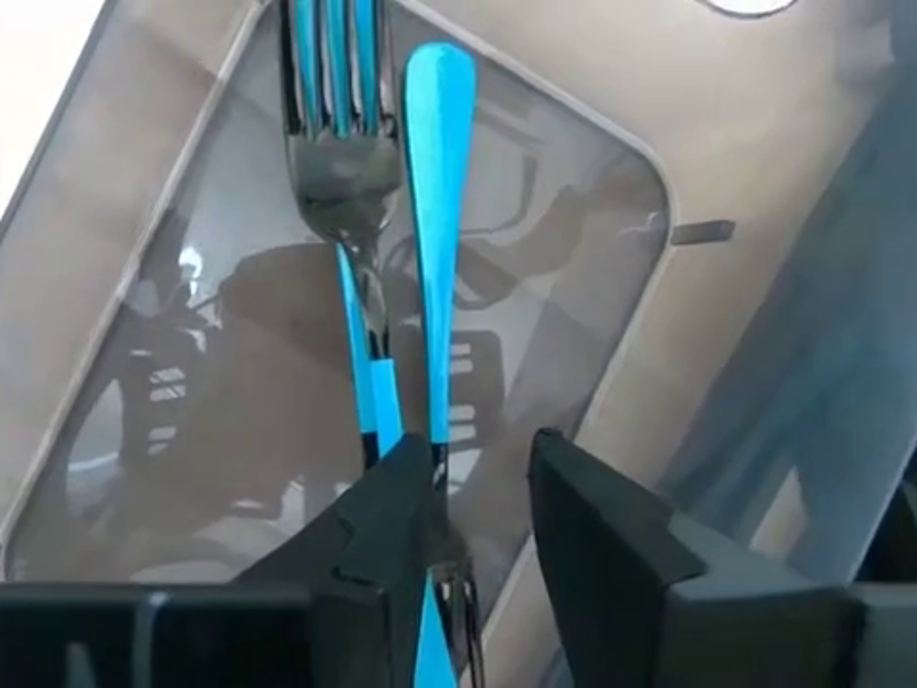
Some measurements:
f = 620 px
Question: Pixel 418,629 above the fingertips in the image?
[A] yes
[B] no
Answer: B

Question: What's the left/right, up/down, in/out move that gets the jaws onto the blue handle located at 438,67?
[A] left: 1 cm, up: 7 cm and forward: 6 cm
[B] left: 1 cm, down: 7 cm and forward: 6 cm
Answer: A

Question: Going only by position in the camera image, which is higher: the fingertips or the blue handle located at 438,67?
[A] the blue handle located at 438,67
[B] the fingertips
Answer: A

